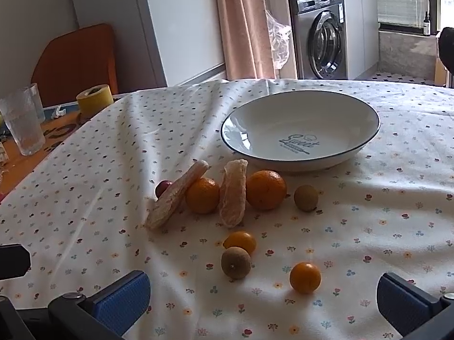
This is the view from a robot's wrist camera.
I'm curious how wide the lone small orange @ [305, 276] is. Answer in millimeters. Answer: 25 millimeters.
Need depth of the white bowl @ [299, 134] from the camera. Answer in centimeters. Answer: 48.5 centimeters.
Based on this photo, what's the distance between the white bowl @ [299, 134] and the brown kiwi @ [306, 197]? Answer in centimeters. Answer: 15.5 centimeters.
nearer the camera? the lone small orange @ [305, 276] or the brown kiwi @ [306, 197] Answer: The lone small orange.
